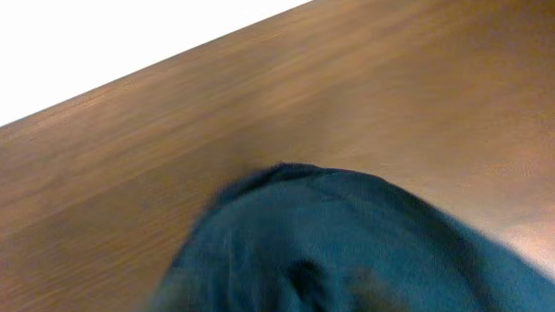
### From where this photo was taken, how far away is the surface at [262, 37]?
The depth is 50.0 cm.

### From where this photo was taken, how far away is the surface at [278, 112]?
The depth is 45.6 cm.

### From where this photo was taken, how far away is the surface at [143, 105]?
The depth is 45.2 cm.

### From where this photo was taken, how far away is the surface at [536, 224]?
The depth is 41.0 cm.

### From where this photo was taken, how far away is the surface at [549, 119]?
The depth is 46.5 cm.

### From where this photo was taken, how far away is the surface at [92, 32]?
The depth is 38.9 cm.

